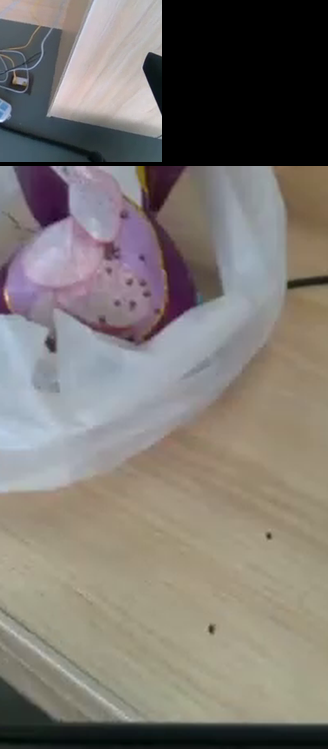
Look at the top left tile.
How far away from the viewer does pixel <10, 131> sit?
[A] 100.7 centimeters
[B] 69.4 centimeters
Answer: [A] 100.7 centimeters
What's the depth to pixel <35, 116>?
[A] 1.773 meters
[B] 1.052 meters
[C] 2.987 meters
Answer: [B] 1.052 meters
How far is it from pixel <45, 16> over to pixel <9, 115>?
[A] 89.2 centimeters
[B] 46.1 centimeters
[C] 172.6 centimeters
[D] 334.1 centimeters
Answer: [B] 46.1 centimeters
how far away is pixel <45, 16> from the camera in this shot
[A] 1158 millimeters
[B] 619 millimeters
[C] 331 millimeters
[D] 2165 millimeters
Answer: [A] 1158 millimeters
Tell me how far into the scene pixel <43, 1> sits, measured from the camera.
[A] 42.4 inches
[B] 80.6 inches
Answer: [A] 42.4 inches
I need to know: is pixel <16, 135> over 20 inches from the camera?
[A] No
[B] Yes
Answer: [B] Yes
